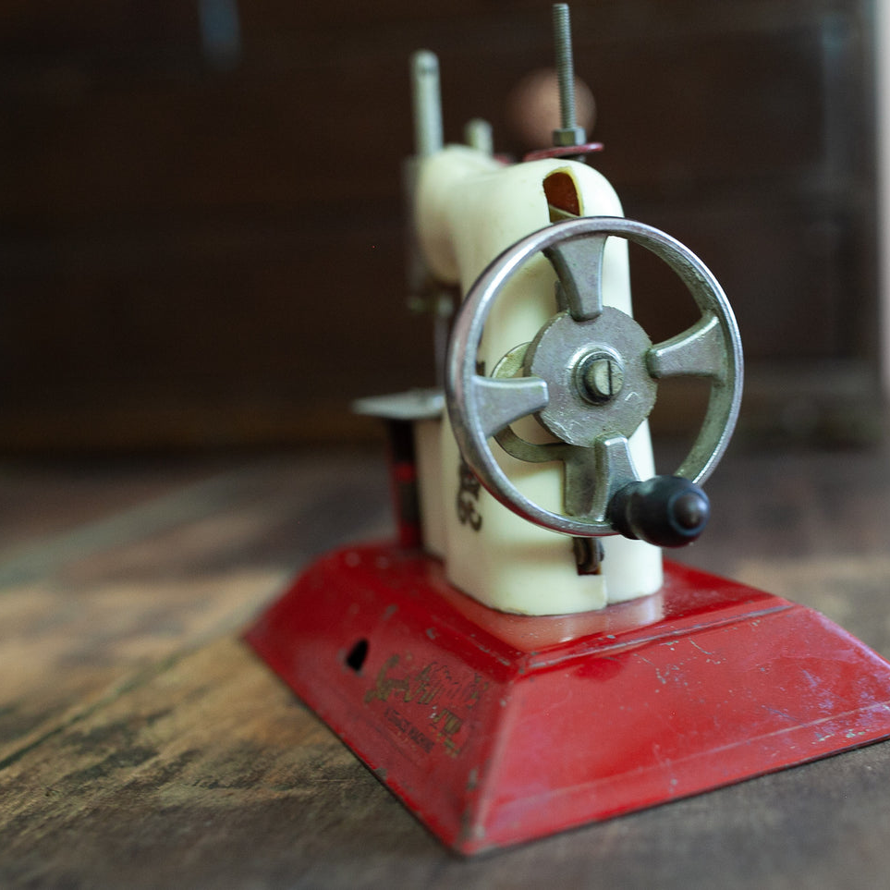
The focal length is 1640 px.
### the metal hand wheel or the threaded metal rod at (426,103) nearer to camera
Answer in a sentence.
When the metal hand wheel and the threaded metal rod at (426,103) are compared by distance to the camera, the closer is the metal hand wheel.

### For a two-finger grasp, how wide is the black knob handle? Answer in a sentence.
The real-world width of the black knob handle is close to 1.3 cm.

### What would you say the width of the white painted body is? Answer in a sentence.
The physical width of the white painted body comes out to 4.5 cm.

### I need the width of the metal hand wheel. Answer in a sentence.
The true width of the metal hand wheel is 6.1 cm.

### what length is the wheel spoke at (579,274)
Answer in a sentence.
The longest visible dimension of the wheel spoke at (579,274) is 1.6 cm.

